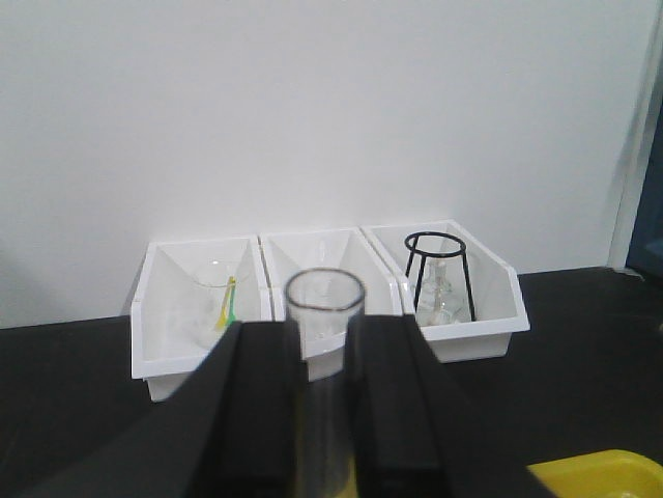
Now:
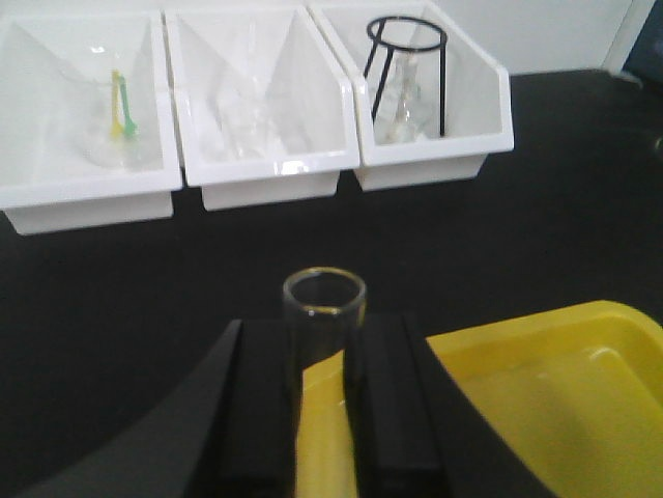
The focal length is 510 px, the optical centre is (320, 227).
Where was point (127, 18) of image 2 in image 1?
[234, 241]
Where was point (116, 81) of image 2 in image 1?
[230, 284]
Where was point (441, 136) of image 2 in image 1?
[472, 320]
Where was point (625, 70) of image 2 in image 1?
[627, 267]
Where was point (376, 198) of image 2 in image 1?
hidden
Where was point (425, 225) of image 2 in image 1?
[465, 393]
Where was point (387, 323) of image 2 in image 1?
on the gripper
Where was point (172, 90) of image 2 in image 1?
[270, 289]
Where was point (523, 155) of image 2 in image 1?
[542, 337]
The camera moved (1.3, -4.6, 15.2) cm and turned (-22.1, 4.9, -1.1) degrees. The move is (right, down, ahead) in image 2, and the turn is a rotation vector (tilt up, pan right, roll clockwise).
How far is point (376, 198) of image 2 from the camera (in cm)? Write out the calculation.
In image 1: hidden, so can't triangulate
Depth by eye ≈ 51.5 cm
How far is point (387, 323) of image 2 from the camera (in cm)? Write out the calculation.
In image 1: it moves with the camera, so can't triangulate
Depth by eye ≈ 10.4 cm
